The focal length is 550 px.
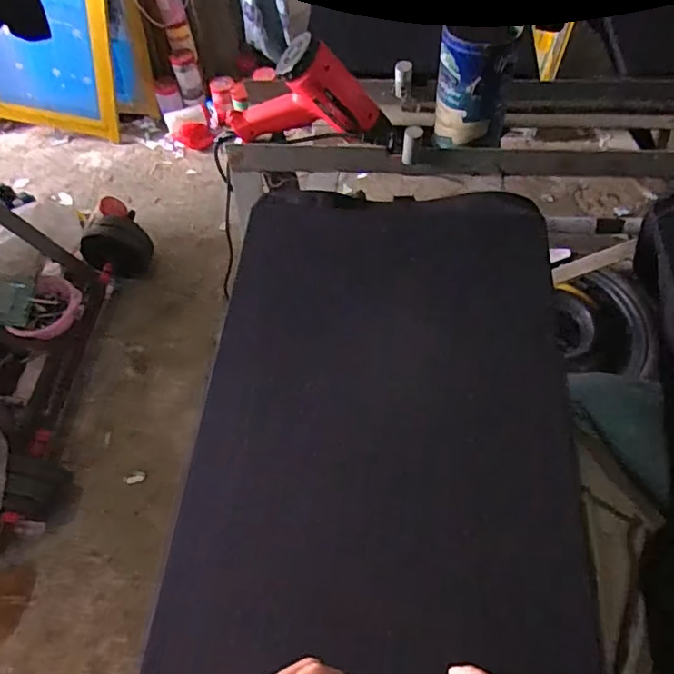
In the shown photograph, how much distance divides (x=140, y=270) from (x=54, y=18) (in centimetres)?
118.3

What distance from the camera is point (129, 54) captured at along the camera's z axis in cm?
236.0

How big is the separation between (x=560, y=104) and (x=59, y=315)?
1439mm

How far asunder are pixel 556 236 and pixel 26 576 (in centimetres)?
178.3

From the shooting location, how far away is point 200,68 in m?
2.434

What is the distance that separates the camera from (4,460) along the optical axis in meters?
1.352

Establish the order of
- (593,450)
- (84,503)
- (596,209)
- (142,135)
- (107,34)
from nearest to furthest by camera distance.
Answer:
(593,450) → (84,503) → (596,209) → (107,34) → (142,135)

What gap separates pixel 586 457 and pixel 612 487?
0.053 m

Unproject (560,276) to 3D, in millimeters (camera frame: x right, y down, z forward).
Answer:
(450, -122, 1115)

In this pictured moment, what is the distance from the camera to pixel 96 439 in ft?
5.239

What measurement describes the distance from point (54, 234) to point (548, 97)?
4.945 feet

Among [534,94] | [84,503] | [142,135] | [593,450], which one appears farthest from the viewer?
[142,135]

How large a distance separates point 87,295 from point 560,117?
5.064ft

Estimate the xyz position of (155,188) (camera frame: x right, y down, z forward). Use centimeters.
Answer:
(-77.9, -63.9, 237.5)

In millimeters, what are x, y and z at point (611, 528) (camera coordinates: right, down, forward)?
(349, 243, 702)

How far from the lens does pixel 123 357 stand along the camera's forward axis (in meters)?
1.768

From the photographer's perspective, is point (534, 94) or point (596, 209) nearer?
point (534, 94)

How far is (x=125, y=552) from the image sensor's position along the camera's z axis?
1.384 m

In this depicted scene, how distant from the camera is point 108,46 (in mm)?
2302

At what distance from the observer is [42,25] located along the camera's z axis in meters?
1.636

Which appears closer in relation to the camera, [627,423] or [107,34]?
[627,423]

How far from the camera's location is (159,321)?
6.100 ft

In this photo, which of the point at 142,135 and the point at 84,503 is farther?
the point at 142,135
